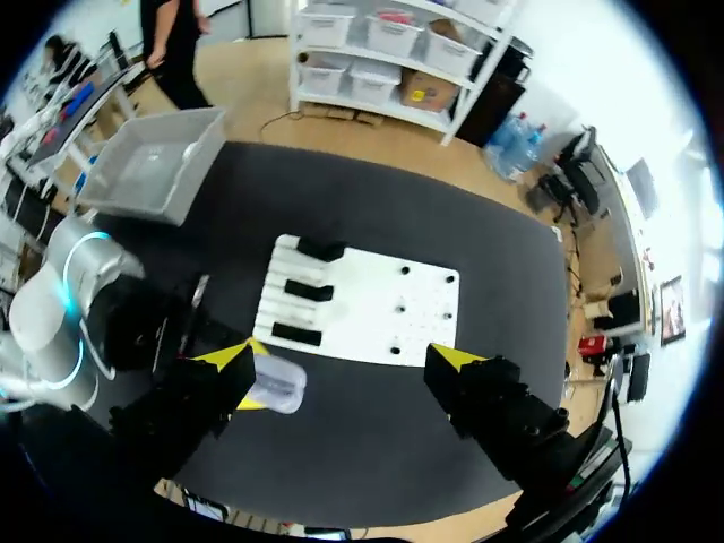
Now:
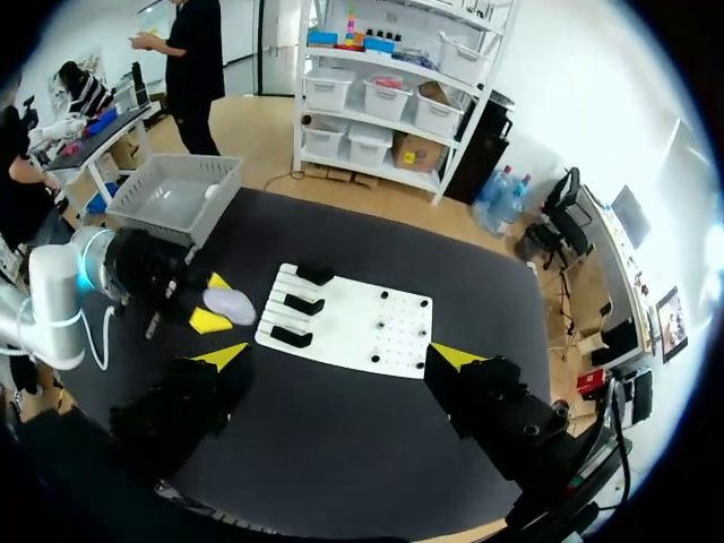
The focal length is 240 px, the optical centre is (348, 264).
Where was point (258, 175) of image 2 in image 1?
[251, 120]
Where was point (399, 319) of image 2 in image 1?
[422, 300]
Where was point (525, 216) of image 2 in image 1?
[538, 166]
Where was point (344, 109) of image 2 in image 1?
[345, 44]
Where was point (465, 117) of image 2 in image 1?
[480, 57]
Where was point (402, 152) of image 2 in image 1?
[410, 89]
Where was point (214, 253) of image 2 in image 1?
[198, 229]
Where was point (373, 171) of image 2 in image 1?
[378, 109]
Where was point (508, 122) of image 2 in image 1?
[525, 69]
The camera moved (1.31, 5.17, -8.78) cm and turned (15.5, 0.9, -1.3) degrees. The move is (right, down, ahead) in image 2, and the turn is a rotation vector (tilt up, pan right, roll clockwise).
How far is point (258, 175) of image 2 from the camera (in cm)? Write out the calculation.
Same point in image 1: (251, 120)
Lens distortion: too large to triangulate
Depth ≈ 172.6 cm
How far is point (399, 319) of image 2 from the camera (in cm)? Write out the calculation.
Same point in image 1: (422, 300)
Lens distortion: small
With the camera's turn undone = (422, 300) rotated by (-15.5, -0.9, 1.3) degrees = (422, 372)
Parallax in y = 372 − 319 = 53 px
Pixels from centre = 372 − 264 = 108 px
Depth = (focal length × move down − pixels from centre × move ahead) ÷ parallax = (240 × 5.17 − 108 × (-8.78)) ÷ 53 = (1240.8 − (-948.24)) ÷ 53 = 2189.04 ÷ 53 = 41.3 cm
